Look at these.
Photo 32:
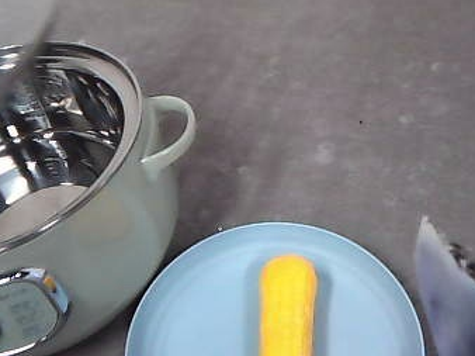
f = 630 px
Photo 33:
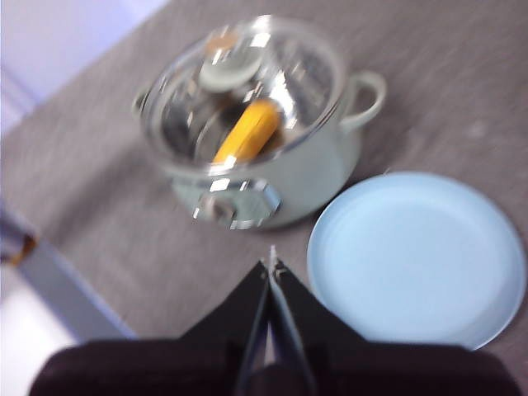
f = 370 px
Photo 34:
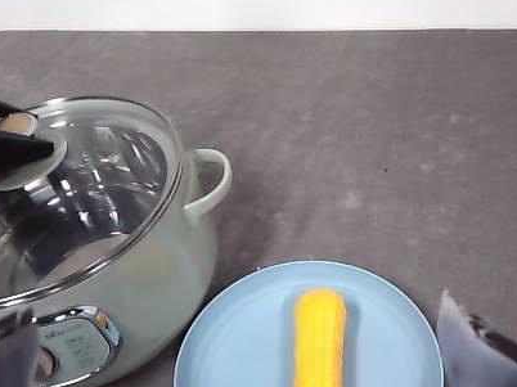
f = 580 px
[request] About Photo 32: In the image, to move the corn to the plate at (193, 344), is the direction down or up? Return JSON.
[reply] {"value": "down"}
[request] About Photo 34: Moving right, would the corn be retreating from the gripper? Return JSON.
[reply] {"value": true}
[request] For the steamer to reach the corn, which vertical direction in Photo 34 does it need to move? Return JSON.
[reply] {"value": "down"}
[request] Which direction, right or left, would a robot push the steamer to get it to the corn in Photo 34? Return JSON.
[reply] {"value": "right"}
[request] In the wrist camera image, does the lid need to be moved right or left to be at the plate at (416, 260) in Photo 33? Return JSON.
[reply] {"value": "right"}
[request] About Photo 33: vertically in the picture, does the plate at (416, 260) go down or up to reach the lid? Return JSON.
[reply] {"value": "up"}
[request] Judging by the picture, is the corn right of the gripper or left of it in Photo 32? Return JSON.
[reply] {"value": "right"}
